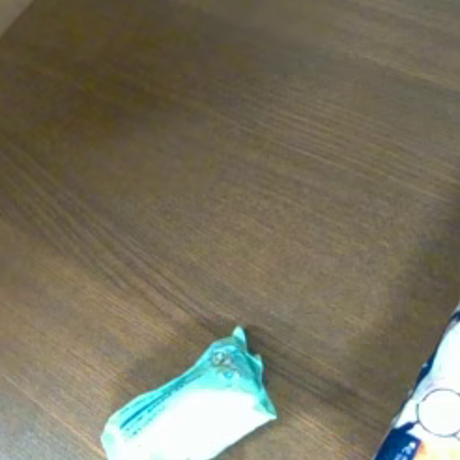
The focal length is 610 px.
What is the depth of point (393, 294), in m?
0.421
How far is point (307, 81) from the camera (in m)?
0.532
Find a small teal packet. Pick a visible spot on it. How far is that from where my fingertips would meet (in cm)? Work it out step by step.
Where the fingertips would meet: at (204, 388), depth ≈ 9.5 cm
Small teal packet: at (186, 421), depth ≈ 36.7 cm
Forward = object depth - fingertip depth = 36.7 - 9.5 = 27.2 cm
Right of the fingertips ≈ -1.4 cm
Down from the fingertips ≈ 11.6 cm
Straight-line distance = √(forward² + right² + down²) = √(27.2² + (-1.4)² + 11.6²) = 29.6 cm
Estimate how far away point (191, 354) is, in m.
0.433
